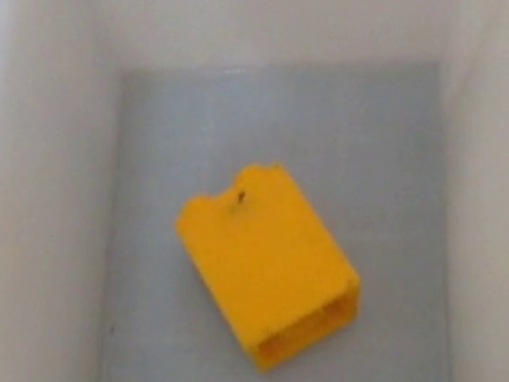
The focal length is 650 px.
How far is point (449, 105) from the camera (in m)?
0.188
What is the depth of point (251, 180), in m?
0.163
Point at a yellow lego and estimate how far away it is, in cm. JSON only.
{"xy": [284, 286], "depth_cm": 15.4}
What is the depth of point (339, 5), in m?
0.171
